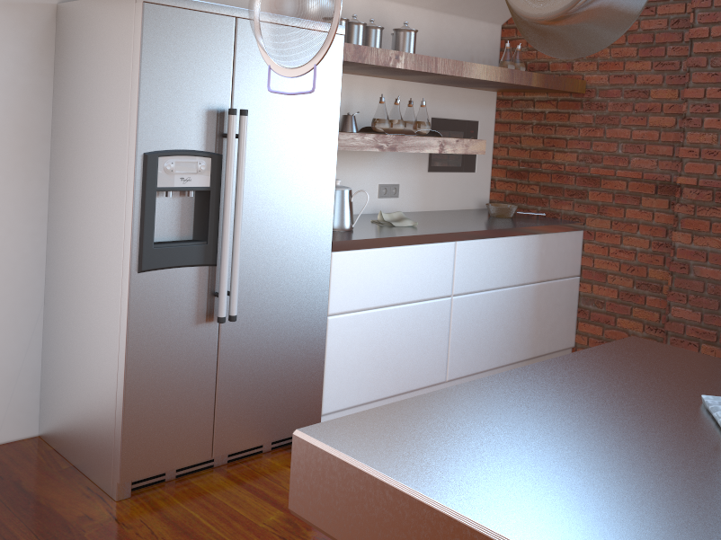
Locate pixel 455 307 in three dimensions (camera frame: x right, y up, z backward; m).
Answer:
(0.47, -0.18, -3.99)

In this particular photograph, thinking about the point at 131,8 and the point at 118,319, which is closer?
the point at 131,8

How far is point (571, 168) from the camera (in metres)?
4.72

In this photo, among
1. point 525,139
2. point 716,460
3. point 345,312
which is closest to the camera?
point 716,460

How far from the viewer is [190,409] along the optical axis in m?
3.02

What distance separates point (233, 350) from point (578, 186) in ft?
8.35

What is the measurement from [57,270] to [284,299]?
2.96 feet

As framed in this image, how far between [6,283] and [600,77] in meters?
3.32

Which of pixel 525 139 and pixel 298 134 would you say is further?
pixel 525 139

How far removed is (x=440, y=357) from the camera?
3.98 meters

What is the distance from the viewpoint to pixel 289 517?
2871 millimetres

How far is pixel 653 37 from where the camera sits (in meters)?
4.26

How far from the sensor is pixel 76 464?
3134mm

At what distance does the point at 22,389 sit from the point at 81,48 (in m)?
1.41

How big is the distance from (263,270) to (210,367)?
412 millimetres

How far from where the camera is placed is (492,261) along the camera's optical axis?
4138mm

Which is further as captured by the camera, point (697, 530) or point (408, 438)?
point (408, 438)

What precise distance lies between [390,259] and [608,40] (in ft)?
8.54

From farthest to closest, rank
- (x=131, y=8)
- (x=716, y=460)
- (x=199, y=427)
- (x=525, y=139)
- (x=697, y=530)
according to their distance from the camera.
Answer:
(x=525, y=139) > (x=199, y=427) > (x=131, y=8) > (x=716, y=460) > (x=697, y=530)

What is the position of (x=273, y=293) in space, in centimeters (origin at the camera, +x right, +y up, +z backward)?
(-34, -9, -318)

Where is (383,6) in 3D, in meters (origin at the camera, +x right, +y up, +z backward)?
(0.13, 1.46, -4.26)

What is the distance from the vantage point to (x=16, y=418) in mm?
3328

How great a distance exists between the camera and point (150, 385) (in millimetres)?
2885
